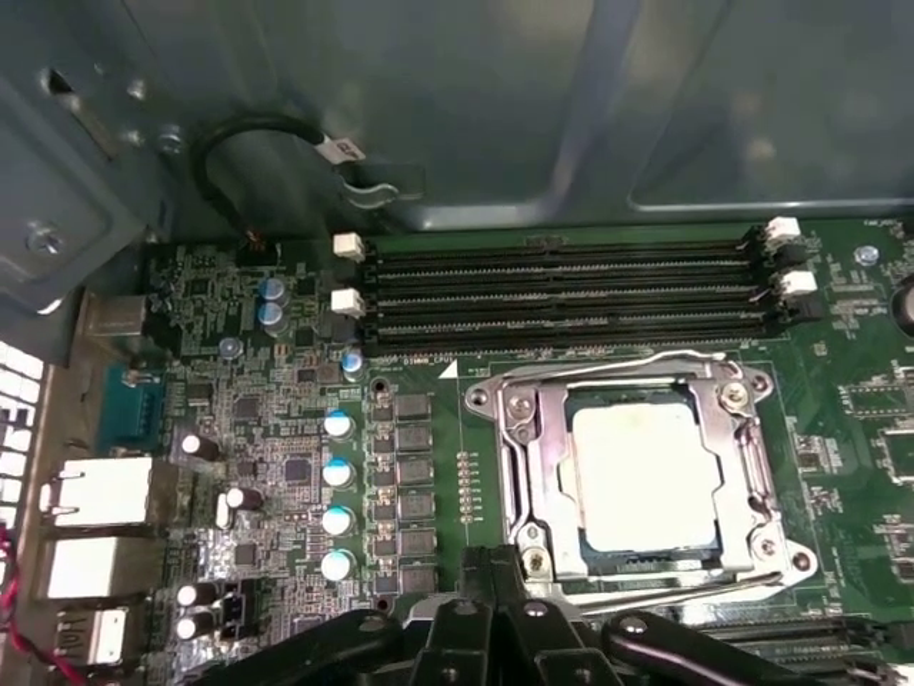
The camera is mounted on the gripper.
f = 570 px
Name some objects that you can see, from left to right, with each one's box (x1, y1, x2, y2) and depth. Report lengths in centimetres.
green motherboard: [147, 220, 914, 683], 17.7 cm
silver cylindrical capacitor: [176, 582, 219, 607], 15.6 cm
silver cylindrical capacitor: [176, 610, 216, 640], 15.4 cm
silver cylindrical capacitor: [180, 433, 220, 462], 16.9 cm
black cable: [190, 114, 326, 243], 15.2 cm
silver cylindrical capacitor: [226, 487, 264, 510], 16.4 cm
silver cylindrical capacitor: [257, 302, 288, 337], 18.7 cm
silver cylindrical capacitor: [258, 277, 290, 307], 19.1 cm
silver cylindrical capacitor: [321, 549, 357, 582], 16.2 cm
silver cylindrical capacitor: [321, 506, 356, 537], 16.6 cm
silver cylindrical capacitor: [321, 457, 356, 489], 17.0 cm
silver cylindrical capacitor: [323, 409, 356, 442], 17.5 cm
silver cylindrical capacitor: [340, 350, 366, 383], 18.2 cm
black RAM slot: [366, 319, 771, 356], 18.8 cm
black RAM slot: [367, 242, 745, 272], 20.3 cm
black RAM slot: [367, 269, 758, 302], 19.8 cm
black RAM slot: [701, 616, 885, 647], 15.7 cm

